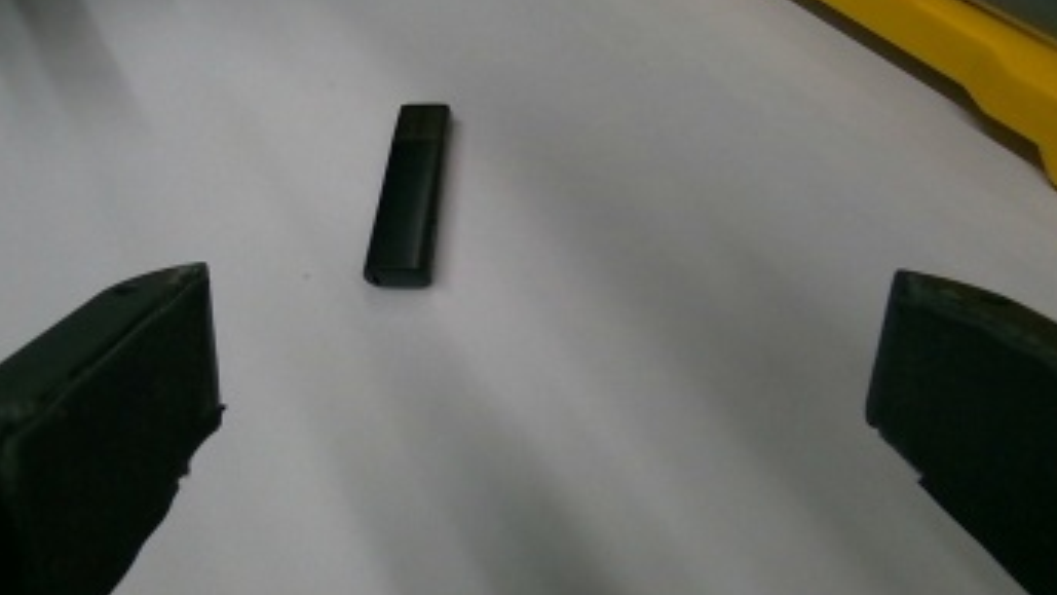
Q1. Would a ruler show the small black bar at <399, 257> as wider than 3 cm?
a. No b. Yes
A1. a

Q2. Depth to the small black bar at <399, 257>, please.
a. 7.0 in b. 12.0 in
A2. a

